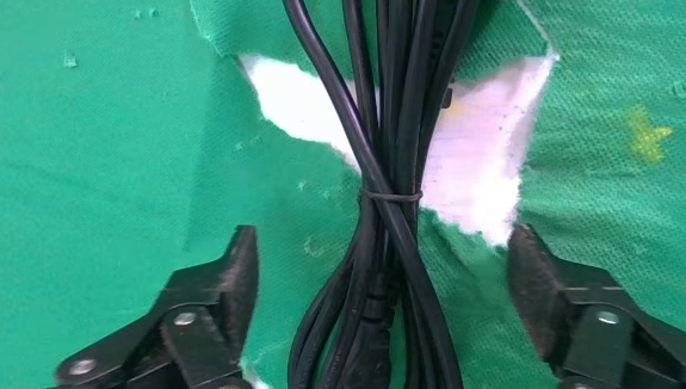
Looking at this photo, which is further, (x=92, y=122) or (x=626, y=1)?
(x=92, y=122)

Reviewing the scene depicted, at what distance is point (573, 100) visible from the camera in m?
0.17

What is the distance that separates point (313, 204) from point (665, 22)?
130 millimetres

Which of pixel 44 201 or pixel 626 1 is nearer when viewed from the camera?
pixel 626 1

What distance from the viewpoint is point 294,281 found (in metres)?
0.20

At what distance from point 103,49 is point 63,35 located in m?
0.02

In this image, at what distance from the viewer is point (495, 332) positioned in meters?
0.18

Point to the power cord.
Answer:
(377, 186)

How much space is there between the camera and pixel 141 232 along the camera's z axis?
0.721 feet

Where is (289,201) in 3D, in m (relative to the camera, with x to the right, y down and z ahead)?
(-0.020, 0.003, 0.199)

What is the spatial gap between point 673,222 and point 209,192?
0.544ft

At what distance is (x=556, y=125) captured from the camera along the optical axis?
0.561 ft

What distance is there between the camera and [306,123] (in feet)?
0.64

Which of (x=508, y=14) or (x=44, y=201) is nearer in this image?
(x=508, y=14)

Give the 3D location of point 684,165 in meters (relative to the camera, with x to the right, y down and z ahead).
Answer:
(0.107, -0.009, 0.161)

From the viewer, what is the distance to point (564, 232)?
0.563 feet

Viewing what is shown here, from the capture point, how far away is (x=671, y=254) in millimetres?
162

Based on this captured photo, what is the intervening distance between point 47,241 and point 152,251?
2.20 inches
